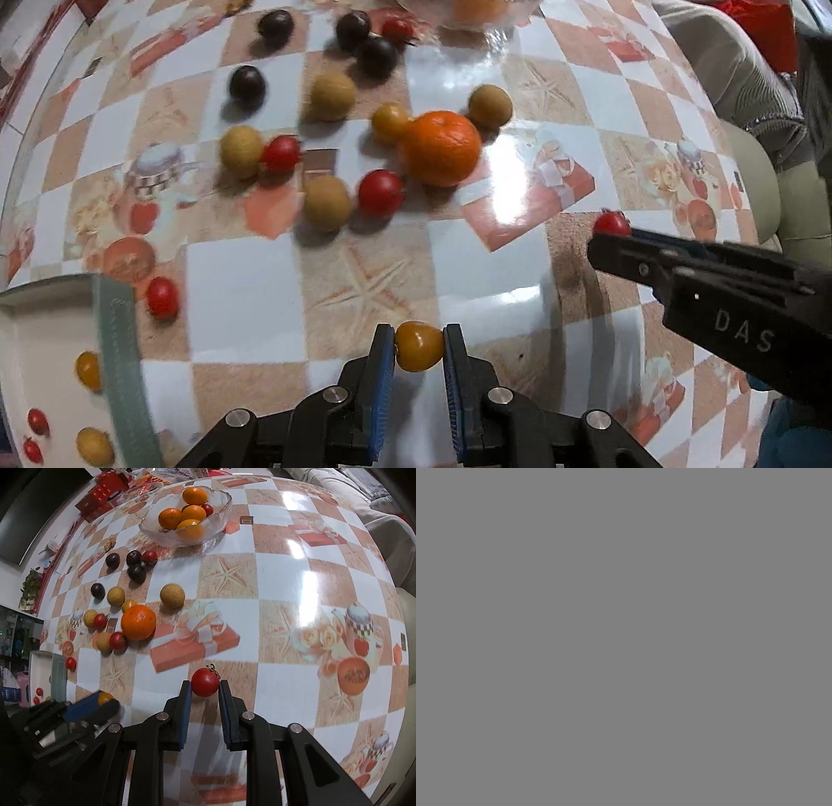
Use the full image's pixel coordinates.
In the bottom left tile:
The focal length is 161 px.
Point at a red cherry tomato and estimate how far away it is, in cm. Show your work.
Pixel: (205, 682)
Edge pixels: (198, 668), (212, 695)
Size in pixels = √((212 − 198)² + (695 − 668)²) = 30 px
Actual size ≈ 2.2 cm
Depth = focal length × actual size / size in pixels = 161 × 2.2 / 30 = 11.8 cm
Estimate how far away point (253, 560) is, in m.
0.16
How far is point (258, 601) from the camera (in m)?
0.15
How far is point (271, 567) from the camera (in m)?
0.15
